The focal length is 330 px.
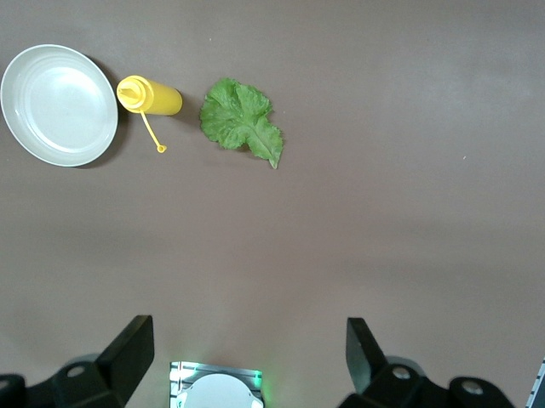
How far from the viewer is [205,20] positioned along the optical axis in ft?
1.76

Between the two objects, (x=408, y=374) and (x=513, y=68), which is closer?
(x=408, y=374)

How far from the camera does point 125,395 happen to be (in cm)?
12.2

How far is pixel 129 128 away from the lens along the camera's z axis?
58.3 centimetres

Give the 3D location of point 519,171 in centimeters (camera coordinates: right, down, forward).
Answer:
(43.6, -6.1, 58.1)

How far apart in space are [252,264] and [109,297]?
30.5 cm

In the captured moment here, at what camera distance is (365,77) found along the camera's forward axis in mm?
550

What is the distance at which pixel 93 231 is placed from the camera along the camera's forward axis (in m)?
0.63

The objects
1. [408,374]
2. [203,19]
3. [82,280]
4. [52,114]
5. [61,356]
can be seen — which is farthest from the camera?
[61,356]

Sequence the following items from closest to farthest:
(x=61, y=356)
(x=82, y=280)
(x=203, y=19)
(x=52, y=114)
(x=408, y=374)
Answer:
(x=408, y=374)
(x=203, y=19)
(x=52, y=114)
(x=82, y=280)
(x=61, y=356)

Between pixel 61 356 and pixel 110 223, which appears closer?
pixel 110 223

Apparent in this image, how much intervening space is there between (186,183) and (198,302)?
0.24m

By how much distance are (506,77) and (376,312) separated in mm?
479

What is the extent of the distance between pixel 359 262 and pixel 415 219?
130 millimetres

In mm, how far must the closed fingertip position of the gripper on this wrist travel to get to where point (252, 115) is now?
447

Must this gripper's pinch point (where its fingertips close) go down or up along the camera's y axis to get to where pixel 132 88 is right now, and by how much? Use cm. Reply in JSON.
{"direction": "up", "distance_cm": 20.9}

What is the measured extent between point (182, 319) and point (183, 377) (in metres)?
0.15

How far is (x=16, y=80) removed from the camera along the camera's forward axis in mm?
550

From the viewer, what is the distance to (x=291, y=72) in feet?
1.81

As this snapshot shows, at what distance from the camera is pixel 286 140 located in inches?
22.84

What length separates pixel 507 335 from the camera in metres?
0.66

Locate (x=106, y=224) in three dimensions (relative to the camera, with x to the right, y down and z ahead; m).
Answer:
(-0.324, 0.037, 0.630)

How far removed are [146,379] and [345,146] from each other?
0.65m

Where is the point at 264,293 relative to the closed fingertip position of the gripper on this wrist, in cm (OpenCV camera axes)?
(-0.9, 11.6, 49.2)

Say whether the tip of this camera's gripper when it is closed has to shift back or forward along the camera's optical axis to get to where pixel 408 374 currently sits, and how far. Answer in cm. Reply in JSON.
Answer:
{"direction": "back", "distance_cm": 6.1}

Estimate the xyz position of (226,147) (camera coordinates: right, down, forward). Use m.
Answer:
(-0.083, -0.100, 0.566)
